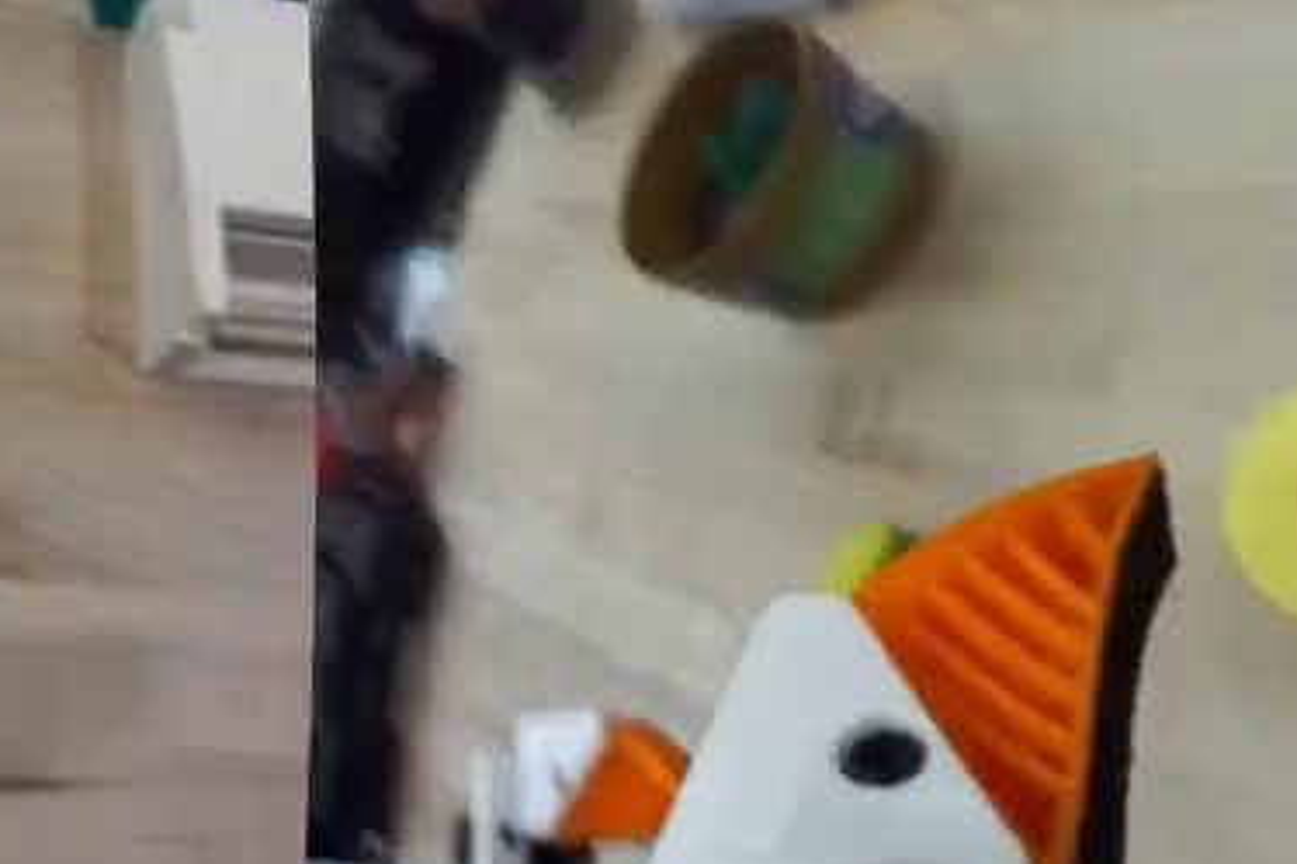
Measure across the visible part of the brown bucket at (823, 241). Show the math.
Real span ≈ 10.1 cm
Opposite edges: (659, 105), (885, 259)
Apparent span = √((885 − 659)² + (259 − 105)²) = 273 px
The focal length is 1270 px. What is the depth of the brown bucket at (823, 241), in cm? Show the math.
Depth = focal length × real span ÷ apparent span = 1270 × 10.1 ÷ 273 = 47.0 cm
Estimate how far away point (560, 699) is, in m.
0.452
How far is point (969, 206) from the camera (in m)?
0.440
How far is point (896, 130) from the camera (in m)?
0.450
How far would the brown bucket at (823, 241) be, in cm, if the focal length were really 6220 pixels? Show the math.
Depth = focal length × real span ÷ apparent span = 6220 × 10.1 ÷ 273 = 230.1 cm
